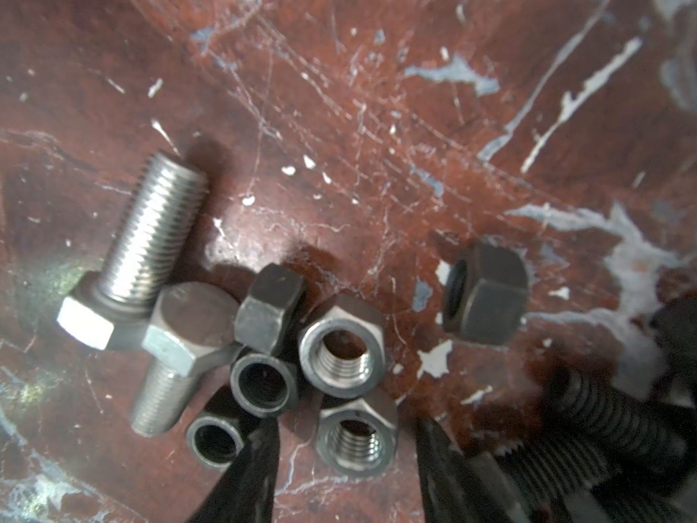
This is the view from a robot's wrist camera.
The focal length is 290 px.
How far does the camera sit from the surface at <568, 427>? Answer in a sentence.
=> Relative to the camera, the surface at <568, 427> sits at a depth of 8.2 cm.
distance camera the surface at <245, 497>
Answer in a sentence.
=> The estimated depth of the surface at <245, 497> from the camera is 6.5 cm.
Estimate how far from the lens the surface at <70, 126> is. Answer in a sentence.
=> The z-distance from the camera to the surface at <70, 126> is 8.7 cm.
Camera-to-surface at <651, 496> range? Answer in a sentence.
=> In camera coordinates, the surface at <651, 496> has a depth of 7.6 cm.
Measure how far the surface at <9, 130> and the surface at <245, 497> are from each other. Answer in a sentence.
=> In the real scene, the surface at <9, 130> and the surface at <245, 497> are separated by 12.2 cm, point to point.
